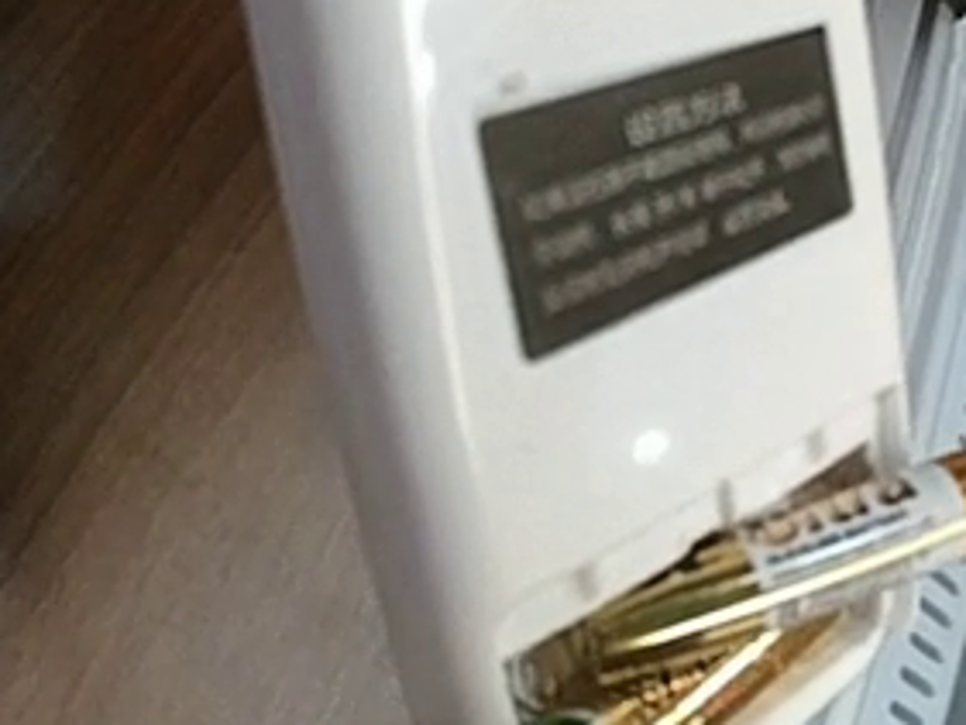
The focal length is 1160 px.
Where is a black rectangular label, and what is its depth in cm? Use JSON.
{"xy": [648, 183], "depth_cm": 8.3}
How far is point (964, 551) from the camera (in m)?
0.10
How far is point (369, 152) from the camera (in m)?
0.07
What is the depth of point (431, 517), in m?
0.08
